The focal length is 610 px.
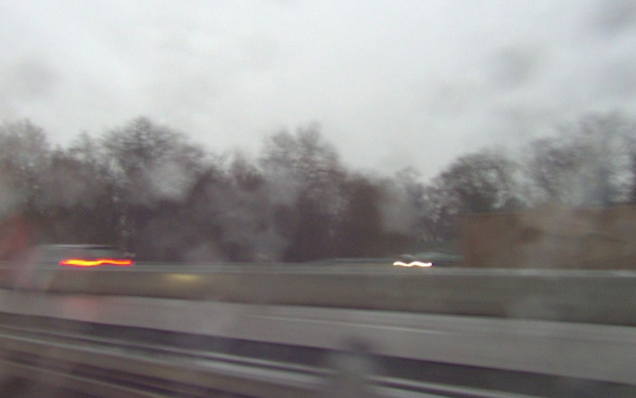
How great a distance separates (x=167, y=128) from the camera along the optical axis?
59776 millimetres

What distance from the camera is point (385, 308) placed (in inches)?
110

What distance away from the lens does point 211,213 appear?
46075 mm

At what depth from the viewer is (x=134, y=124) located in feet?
190

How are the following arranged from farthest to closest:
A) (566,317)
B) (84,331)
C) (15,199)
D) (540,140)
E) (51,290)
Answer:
(540,140)
(15,199)
(84,331)
(51,290)
(566,317)

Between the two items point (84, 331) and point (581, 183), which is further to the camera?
point (581, 183)

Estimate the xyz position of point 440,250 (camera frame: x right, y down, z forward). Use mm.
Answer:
(527, 219, 2753)

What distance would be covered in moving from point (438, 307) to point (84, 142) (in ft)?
163

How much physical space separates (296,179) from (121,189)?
1577 centimetres

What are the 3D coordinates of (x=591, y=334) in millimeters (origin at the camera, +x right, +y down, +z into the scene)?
(956, 468, 2274)

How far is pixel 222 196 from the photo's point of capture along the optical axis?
159 feet

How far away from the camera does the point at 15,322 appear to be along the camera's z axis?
1095 centimetres

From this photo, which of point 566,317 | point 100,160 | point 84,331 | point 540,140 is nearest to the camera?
point 566,317

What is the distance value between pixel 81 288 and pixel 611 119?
6190 cm

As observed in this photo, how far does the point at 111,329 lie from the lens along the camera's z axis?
9812mm

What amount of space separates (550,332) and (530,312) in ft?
0.40

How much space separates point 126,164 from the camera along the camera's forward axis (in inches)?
1882

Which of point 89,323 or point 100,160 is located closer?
point 89,323

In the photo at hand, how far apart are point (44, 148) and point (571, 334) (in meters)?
61.8

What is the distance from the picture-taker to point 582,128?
235ft

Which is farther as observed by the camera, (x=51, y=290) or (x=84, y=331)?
(x=84, y=331)

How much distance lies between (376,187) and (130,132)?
23.9m

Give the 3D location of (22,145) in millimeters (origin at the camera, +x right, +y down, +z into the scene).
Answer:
(-26040, -4638, 51911)
